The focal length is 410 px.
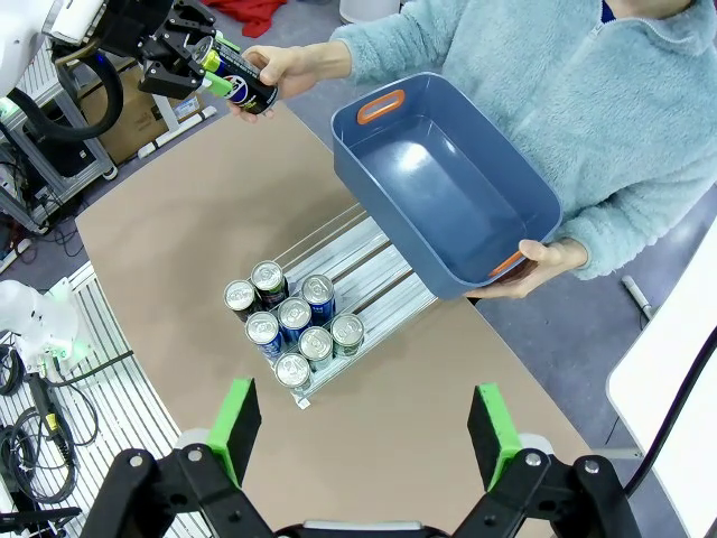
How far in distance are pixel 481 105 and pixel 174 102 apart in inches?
69.66

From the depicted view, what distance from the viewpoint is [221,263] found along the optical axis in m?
0.787

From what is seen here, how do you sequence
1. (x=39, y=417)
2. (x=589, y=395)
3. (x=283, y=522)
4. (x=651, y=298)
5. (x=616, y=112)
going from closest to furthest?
(x=616, y=112), (x=283, y=522), (x=39, y=417), (x=589, y=395), (x=651, y=298)

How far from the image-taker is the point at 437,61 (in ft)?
2.084

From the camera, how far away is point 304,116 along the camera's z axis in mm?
2029

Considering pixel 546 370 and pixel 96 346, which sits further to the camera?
pixel 546 370

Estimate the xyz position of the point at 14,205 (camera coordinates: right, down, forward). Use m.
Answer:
(-1.650, -0.356, 1.414)

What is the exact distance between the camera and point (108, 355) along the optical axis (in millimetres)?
831

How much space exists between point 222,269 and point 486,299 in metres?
1.326

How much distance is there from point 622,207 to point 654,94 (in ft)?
0.667

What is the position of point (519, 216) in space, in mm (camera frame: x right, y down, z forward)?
(241, -93, 562)

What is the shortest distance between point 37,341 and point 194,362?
42.5 centimetres

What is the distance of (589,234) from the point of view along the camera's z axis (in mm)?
520

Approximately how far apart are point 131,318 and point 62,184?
54.84 inches

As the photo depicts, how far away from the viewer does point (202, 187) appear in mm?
847

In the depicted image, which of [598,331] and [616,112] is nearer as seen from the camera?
[616,112]

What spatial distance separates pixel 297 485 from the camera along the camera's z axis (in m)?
0.651

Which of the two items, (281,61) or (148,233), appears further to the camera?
(148,233)

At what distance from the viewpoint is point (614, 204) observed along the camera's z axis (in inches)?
21.49

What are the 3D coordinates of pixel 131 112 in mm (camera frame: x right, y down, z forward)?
(-1110, -823, 1659)

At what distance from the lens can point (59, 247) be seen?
167.1 cm

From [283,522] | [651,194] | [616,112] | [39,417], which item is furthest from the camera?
[39,417]

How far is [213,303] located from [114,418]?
1.287ft
